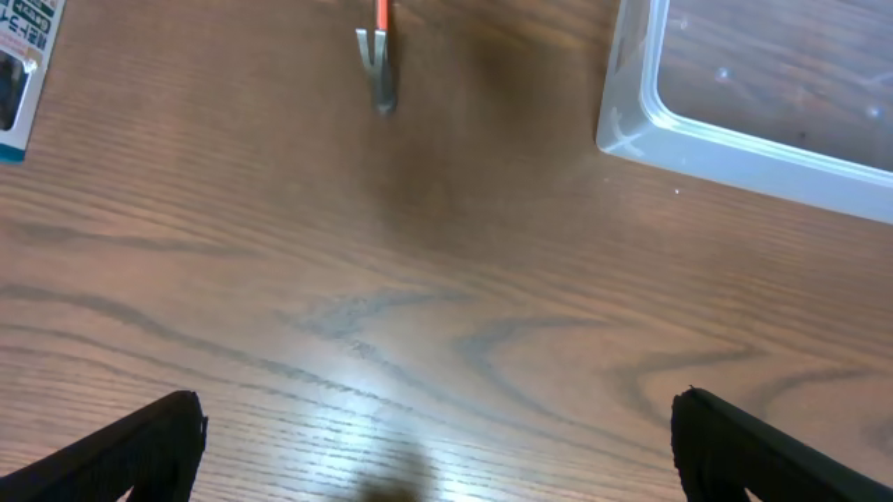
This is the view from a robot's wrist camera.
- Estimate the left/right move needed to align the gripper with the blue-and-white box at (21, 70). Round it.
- Should be 0.27 metres to the left.
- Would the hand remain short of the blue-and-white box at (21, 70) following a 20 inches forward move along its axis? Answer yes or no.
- no
